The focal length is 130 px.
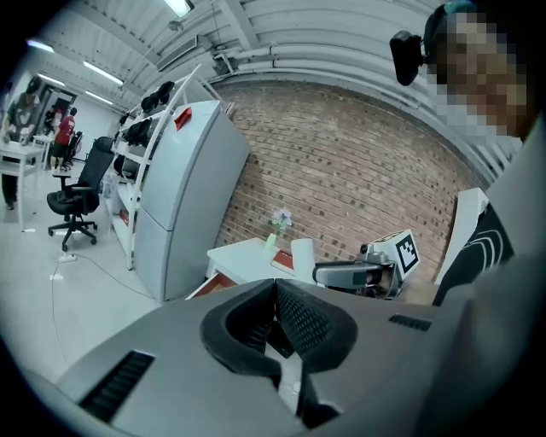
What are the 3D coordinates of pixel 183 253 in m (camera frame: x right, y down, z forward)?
(-0.715, 0.290, 0.875)

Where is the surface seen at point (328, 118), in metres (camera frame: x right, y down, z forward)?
(0.540, -0.986, 1.036)

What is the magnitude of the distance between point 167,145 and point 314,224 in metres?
1.307

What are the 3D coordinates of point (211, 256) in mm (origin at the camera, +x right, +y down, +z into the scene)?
(-301, 187, 563)

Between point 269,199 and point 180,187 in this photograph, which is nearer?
point 180,187

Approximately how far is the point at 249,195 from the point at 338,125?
1111 millimetres

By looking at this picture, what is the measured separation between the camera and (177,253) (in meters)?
0.815

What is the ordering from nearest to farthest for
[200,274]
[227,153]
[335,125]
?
1. [227,153]
2. [335,125]
3. [200,274]

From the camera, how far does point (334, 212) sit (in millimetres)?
1023

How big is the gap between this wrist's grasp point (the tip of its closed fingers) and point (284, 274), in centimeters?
63.5

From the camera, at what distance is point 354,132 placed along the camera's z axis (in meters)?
0.973

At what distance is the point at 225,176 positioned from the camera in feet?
3.317

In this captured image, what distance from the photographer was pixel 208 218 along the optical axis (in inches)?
40.14

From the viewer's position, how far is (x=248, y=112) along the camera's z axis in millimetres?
1269

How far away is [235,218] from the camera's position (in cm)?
125.8

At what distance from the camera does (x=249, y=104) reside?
1274mm

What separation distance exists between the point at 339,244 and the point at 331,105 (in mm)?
1402

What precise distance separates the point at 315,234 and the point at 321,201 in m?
0.289

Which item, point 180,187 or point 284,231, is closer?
point 180,187

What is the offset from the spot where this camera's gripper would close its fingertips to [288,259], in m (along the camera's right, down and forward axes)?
(0.089, 0.235, 0.730)

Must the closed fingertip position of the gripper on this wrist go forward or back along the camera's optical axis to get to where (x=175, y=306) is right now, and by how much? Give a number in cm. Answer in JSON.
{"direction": "back", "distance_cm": 5.6}

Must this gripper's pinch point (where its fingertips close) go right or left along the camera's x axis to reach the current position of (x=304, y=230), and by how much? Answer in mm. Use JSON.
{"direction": "right", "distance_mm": 255}

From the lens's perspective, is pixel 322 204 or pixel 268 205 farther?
pixel 268 205

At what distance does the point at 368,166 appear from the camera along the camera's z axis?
946mm

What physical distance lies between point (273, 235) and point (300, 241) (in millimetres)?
741

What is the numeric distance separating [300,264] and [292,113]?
1512mm

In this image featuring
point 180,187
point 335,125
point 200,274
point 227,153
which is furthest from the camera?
point 200,274
